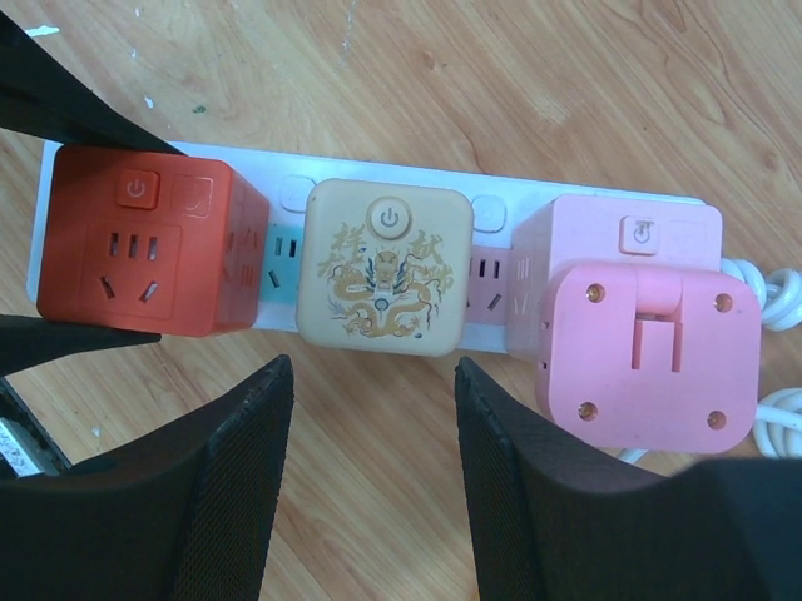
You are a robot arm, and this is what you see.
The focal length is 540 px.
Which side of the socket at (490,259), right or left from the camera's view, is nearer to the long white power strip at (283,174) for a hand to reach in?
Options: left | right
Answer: left
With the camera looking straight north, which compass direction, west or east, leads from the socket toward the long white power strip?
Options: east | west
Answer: west
